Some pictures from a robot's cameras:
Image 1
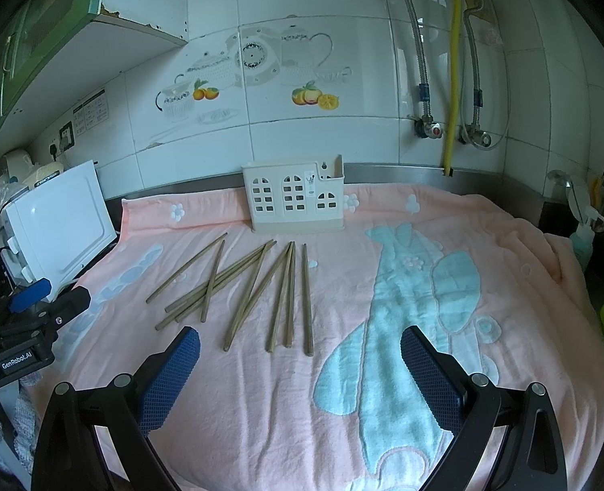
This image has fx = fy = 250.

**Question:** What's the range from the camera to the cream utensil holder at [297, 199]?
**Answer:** roughly 0.468 m

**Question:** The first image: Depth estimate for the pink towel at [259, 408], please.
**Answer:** roughly 0.193 m

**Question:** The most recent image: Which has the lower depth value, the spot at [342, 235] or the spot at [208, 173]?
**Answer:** the spot at [342, 235]

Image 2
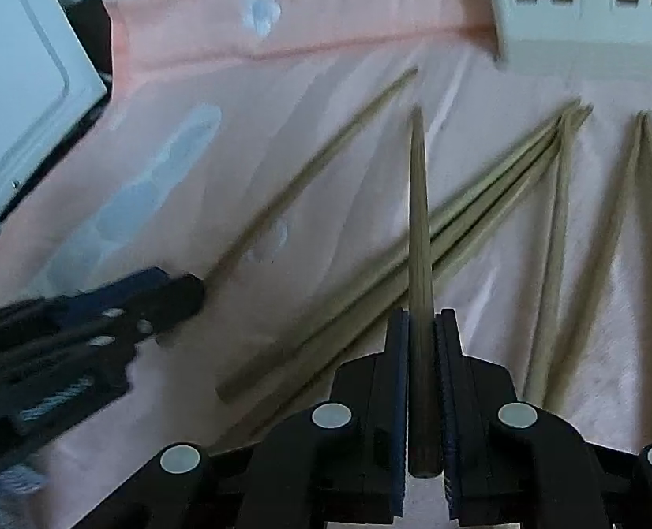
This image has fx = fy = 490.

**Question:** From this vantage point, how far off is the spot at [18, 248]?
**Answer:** roughly 0.357 m

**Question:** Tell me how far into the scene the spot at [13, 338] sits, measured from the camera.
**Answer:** roughly 0.185 m

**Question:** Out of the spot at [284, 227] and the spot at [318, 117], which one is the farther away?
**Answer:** the spot at [318, 117]

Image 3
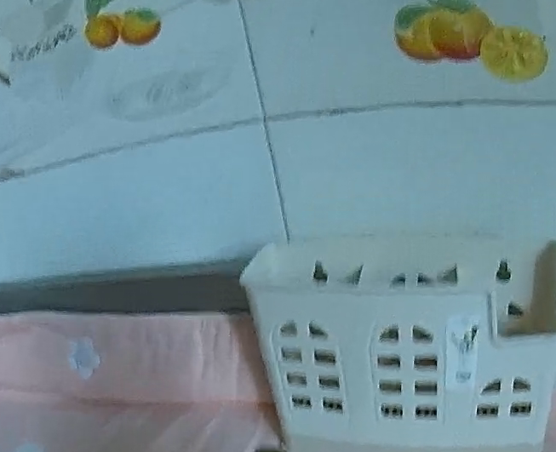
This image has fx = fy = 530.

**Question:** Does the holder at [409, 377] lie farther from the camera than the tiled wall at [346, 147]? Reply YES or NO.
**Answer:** NO

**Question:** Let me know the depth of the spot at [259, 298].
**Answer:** roughly 0.307 m

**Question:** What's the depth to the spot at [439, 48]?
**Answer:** roughly 0.321 m

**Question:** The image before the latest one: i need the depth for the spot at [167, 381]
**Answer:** roughly 0.217 m

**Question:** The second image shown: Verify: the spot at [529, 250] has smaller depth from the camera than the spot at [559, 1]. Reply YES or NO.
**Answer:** YES

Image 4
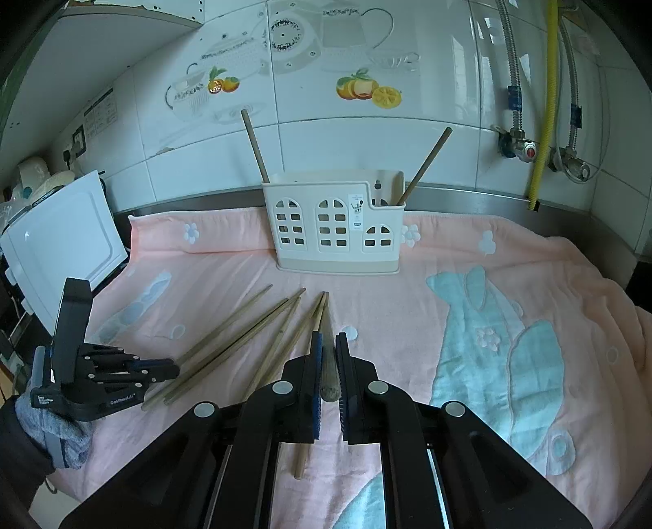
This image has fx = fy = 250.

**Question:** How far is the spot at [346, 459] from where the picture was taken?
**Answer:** roughly 0.165 m

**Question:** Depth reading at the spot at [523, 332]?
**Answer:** roughly 0.242 m

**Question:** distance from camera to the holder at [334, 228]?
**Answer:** roughly 0.334 m

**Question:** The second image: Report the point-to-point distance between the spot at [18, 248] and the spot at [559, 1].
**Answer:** roughly 0.443 m

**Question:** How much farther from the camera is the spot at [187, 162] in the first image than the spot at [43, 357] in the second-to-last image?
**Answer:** 0.074 m

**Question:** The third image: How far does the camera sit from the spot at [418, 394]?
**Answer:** roughly 0.296 m

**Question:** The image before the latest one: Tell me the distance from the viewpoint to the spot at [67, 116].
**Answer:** roughly 0.411 m

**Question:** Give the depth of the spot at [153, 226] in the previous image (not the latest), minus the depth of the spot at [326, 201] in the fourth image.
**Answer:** 0.121 m

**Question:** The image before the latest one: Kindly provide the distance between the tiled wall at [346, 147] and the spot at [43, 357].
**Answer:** roughly 0.343 m

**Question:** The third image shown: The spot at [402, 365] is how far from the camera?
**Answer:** roughly 0.292 m

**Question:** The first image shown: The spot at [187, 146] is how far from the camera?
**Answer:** roughly 0.518 m

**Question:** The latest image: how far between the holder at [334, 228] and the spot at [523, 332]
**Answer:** roughly 0.293 m

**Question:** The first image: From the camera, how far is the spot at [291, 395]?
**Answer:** roughly 0.206 m

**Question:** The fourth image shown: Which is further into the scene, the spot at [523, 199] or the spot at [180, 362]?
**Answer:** the spot at [523, 199]

